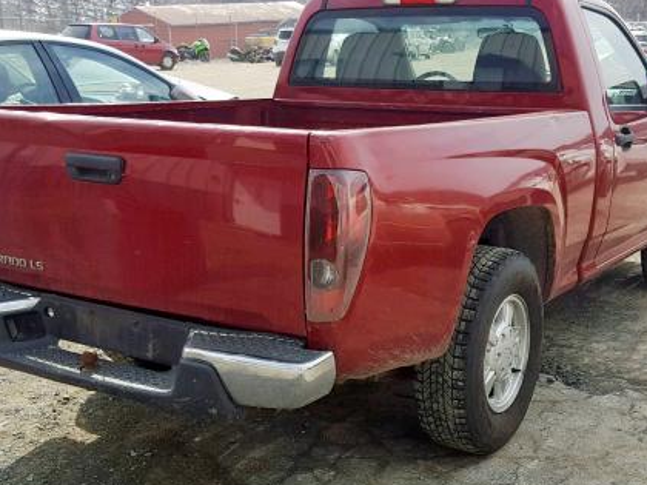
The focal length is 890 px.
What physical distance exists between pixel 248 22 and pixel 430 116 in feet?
210

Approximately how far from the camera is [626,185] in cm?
448

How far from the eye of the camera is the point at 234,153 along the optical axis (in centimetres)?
262

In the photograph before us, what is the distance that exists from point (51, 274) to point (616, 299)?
378 cm

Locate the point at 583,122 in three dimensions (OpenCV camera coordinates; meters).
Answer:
(1.17, -0.54, 3.99)

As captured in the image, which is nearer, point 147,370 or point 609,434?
point 147,370

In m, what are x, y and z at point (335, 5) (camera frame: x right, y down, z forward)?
(0.06, -1.32, 4.90)

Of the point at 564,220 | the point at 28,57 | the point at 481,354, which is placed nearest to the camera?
the point at 481,354

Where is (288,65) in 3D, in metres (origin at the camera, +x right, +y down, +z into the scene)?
(-0.20, -1.02, 5.07)

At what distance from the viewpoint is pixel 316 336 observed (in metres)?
2.67

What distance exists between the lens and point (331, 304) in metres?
2.63

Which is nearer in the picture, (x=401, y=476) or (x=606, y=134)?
(x=401, y=476)

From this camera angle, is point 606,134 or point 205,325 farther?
point 606,134

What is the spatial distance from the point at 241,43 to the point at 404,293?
60.5 meters

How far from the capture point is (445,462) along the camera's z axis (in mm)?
3512

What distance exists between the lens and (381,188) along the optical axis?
106 inches

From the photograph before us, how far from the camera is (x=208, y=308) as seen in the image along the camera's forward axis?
2.78m

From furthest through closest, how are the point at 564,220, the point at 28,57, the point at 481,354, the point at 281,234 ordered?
the point at 28,57
the point at 564,220
the point at 481,354
the point at 281,234

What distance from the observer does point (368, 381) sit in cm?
431

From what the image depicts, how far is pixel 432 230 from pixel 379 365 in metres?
0.47

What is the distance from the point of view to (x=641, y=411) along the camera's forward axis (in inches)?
155

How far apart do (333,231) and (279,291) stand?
0.25 meters

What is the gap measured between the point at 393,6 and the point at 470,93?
673 millimetres
